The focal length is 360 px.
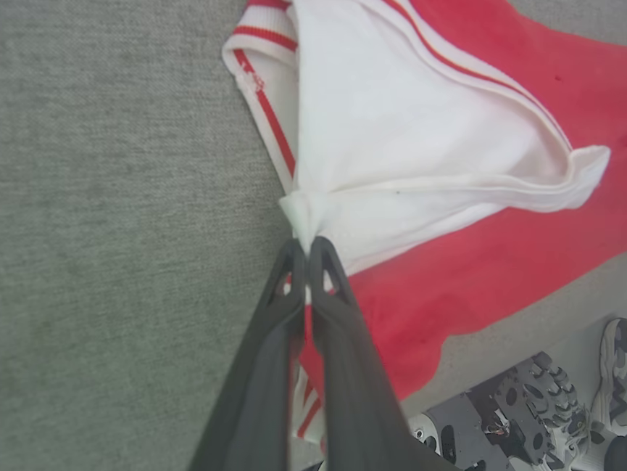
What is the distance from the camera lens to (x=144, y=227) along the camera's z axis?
0.118 meters

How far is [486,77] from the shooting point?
0.159 meters

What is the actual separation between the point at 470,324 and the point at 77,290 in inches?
7.05

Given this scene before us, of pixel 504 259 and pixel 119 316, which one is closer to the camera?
pixel 119 316

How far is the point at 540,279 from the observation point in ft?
0.691

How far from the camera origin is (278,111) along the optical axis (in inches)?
5.12

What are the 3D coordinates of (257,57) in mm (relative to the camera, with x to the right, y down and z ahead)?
(-20, -64, 126)

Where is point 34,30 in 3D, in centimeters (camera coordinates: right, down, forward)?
(-8.2, -6.0, 10.1)

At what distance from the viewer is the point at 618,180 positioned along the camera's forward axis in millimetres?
229

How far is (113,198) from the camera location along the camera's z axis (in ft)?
0.372

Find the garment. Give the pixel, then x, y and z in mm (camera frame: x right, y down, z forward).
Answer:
[515, 212], at (107, -13, 185)

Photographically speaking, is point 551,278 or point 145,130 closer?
point 145,130

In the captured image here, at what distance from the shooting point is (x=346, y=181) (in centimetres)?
13.6

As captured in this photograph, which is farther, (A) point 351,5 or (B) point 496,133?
(B) point 496,133

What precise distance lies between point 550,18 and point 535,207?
0.363ft

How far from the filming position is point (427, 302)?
171 mm

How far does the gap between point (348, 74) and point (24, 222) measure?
0.117 m

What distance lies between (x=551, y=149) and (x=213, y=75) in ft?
0.542
